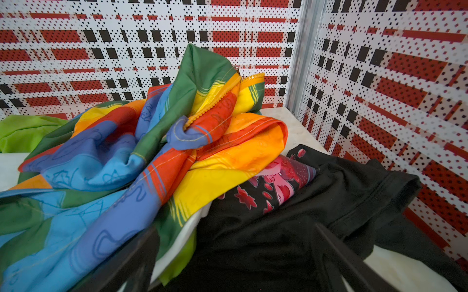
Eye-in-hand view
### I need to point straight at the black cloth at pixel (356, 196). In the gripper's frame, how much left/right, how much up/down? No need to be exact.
16 cm right, 6 cm down

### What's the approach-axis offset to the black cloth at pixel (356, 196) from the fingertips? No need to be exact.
9 cm

